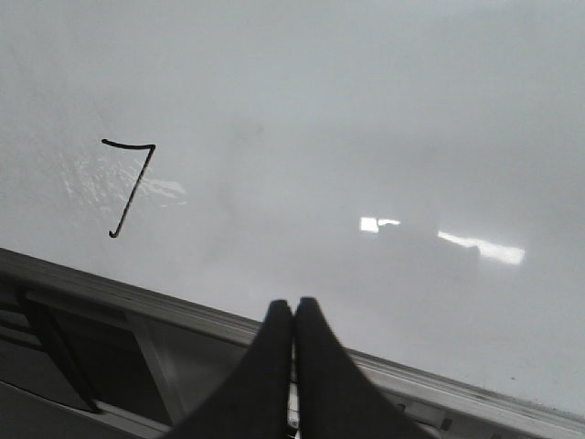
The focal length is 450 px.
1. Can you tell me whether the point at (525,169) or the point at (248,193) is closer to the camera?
the point at (525,169)
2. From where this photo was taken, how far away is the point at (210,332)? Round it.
approximately 31 cm
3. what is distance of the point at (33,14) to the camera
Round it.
approximately 35 cm
